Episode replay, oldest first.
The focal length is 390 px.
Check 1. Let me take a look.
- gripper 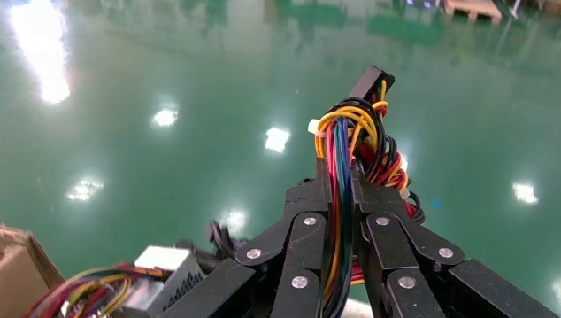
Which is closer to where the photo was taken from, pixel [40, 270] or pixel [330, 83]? pixel [40, 270]
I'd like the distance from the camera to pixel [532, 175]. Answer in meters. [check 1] 2.29
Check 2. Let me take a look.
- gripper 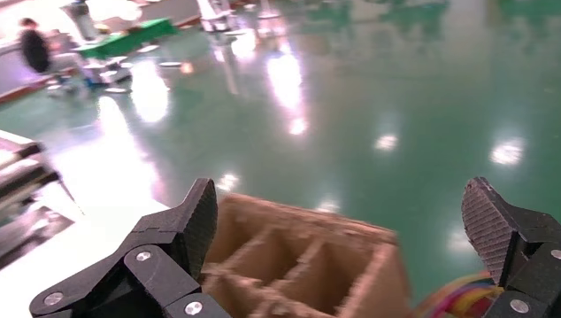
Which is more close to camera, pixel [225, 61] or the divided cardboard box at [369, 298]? divided cardboard box at [369, 298]
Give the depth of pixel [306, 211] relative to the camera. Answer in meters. 0.46
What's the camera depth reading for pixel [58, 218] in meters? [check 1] 1.82
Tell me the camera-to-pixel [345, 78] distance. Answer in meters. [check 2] 3.50
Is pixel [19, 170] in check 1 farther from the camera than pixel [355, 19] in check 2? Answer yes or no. no
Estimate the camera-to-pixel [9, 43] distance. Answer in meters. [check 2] 6.04
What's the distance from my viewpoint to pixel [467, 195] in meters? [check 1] 2.09
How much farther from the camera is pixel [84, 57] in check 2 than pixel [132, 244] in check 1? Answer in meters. 3.43
